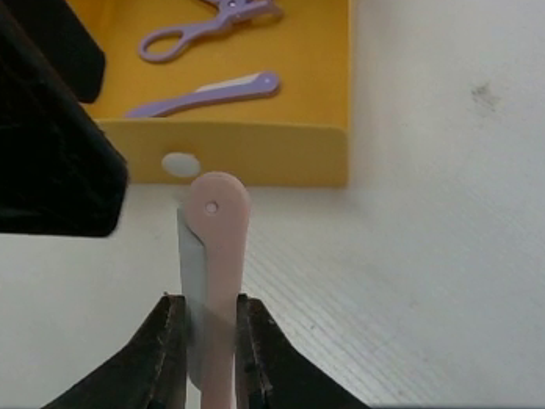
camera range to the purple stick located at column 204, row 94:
0.39 metres.
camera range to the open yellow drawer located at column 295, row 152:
0.32 metres.
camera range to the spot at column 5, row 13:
0.08 metres.
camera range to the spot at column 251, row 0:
0.41 metres.
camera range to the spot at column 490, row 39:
0.39 metres.
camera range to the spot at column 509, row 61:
0.38 metres.
